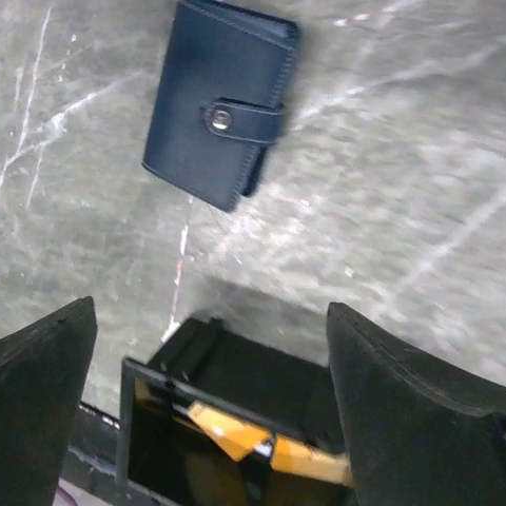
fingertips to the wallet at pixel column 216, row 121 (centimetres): 14.6
